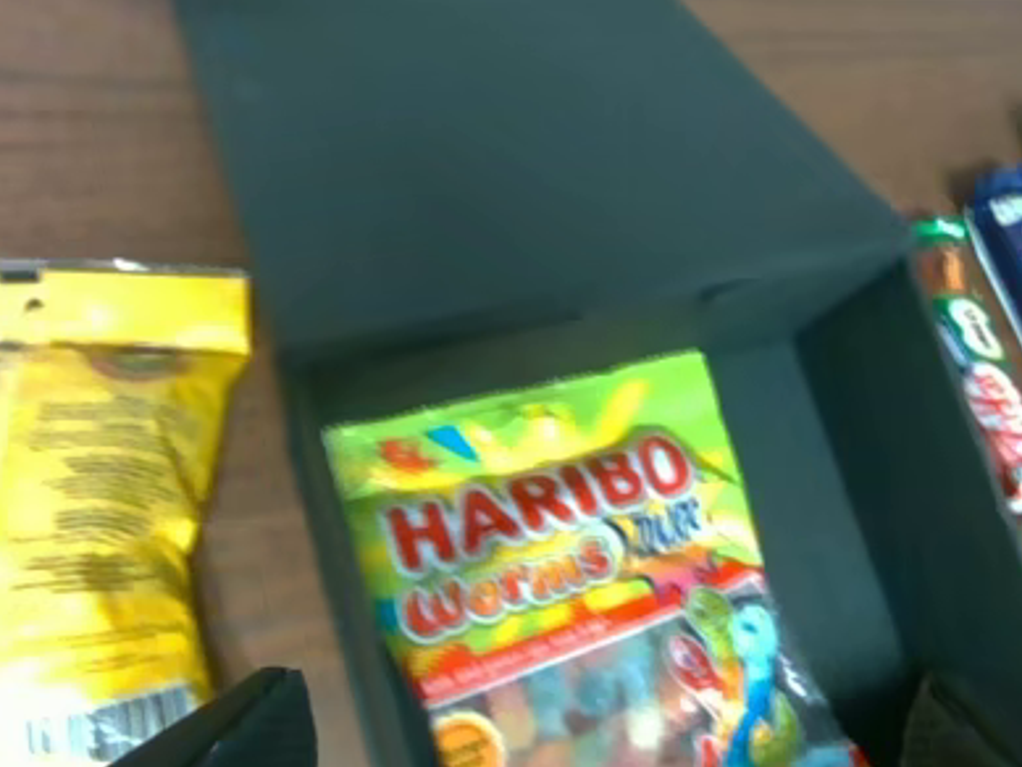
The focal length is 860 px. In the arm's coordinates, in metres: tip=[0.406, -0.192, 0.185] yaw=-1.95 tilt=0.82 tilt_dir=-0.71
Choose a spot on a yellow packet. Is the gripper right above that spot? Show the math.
Yellow packet: at (14, 397)
Going straight down, the gripper lands at: (411, 699)
Offset right in the picture ≈ -0.113 m
Offset up in the picture ≈ 0.076 m
Picture right, in the arm's axes = (cos(yaw), sin(yaw)) = (cos(-1.95), sin(-1.95)) = (-0.370, -0.929)
Picture up, in the arm's axes = (-sin(yaw), cos(yaw)) = (0.929, -0.370)
Move = offset right * picture right + offset up * picture up = -0.113 * (-0.370, -0.929) + 0.076 * (0.929, -0.370) = (0.112, 0.077) m
Target = tip + move = (0.406, -0.192) + (0.112, 0.077) = (0.518, -0.115) m
Length of the move = sqrt(0.112^2 + 0.077^2) = 0.136 m
Lined up (within 0.02 m)? 0.136 >= 0.02, so no
